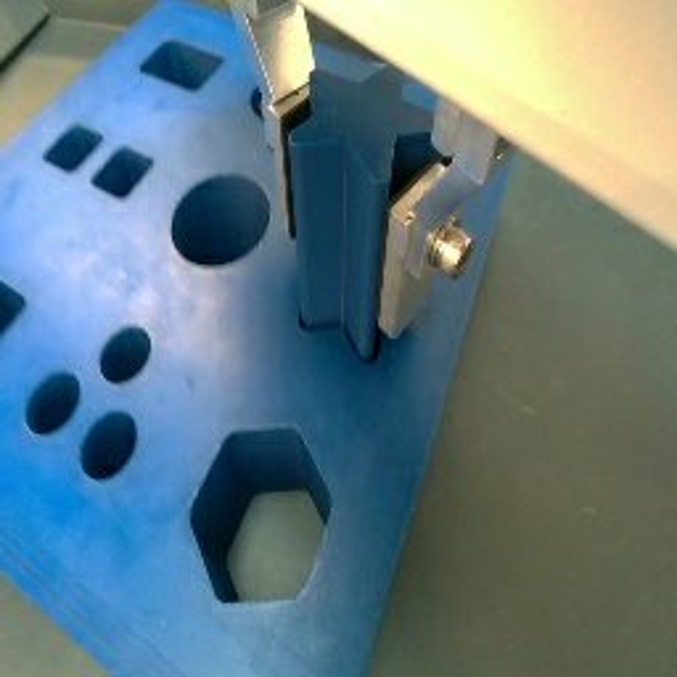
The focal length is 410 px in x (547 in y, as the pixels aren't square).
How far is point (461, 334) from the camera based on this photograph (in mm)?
156

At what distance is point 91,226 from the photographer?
181mm

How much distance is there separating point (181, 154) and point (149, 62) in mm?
72

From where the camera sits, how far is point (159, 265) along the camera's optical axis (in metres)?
0.170

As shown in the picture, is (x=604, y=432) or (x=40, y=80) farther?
(x=40, y=80)

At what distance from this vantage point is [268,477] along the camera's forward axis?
16.9 centimetres

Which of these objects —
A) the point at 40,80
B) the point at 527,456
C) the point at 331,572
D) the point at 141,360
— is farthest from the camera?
the point at 40,80

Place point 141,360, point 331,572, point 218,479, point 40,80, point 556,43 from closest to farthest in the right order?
point 556,43
point 331,572
point 218,479
point 141,360
point 40,80

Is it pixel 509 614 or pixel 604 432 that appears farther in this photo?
pixel 604 432

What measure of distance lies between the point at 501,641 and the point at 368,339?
102mm

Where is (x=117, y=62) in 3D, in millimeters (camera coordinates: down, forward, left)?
(-118, 233, 121)

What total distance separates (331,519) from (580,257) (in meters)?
0.193

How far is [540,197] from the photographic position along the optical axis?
9.99 inches

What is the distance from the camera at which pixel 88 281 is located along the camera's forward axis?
0.168 meters

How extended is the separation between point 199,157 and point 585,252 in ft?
0.705

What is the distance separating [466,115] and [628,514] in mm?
160

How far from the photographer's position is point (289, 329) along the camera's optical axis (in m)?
0.157

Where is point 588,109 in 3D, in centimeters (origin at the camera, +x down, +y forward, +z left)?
(-2.6, 6.1, -3.9)

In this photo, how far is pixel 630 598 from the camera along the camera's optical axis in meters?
0.162

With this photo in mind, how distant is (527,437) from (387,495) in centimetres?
9.4

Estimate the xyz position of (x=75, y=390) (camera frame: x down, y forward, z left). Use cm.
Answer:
(1.5, 15.4, 9.6)

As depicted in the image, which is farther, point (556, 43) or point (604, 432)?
point (604, 432)

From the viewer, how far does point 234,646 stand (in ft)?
0.375
